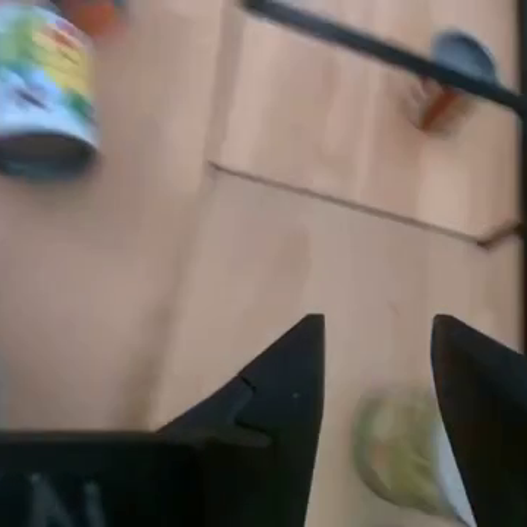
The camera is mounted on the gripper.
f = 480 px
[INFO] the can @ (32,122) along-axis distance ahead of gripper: 17 centimeters
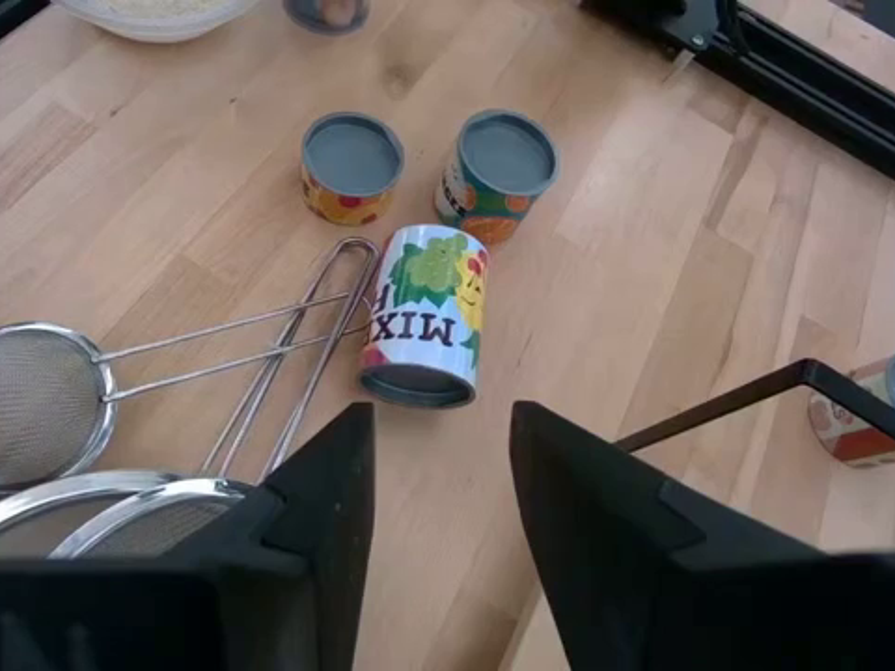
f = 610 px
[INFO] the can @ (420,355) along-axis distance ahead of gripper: 18 centimeters
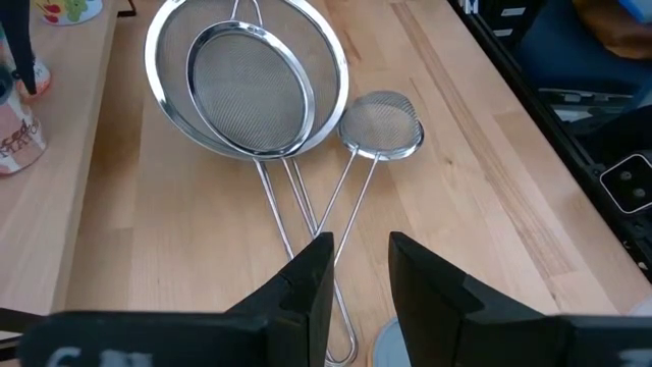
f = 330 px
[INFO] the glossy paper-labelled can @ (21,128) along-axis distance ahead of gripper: 14 centimeters
